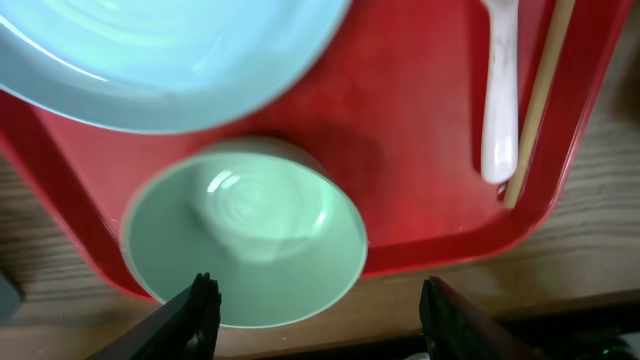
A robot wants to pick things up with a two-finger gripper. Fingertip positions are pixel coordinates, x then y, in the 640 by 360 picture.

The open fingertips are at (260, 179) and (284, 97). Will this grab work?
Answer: Yes

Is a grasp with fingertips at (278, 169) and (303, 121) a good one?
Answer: Yes

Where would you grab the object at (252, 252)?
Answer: [[303, 194], [389, 224]]

